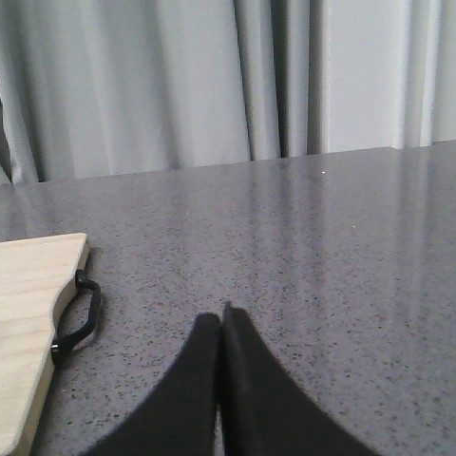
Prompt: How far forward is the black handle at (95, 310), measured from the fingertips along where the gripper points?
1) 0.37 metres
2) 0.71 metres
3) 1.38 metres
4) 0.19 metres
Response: 4

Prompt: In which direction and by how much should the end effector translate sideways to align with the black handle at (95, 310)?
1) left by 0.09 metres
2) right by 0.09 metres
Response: 1

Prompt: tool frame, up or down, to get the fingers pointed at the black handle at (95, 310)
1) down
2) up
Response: 1

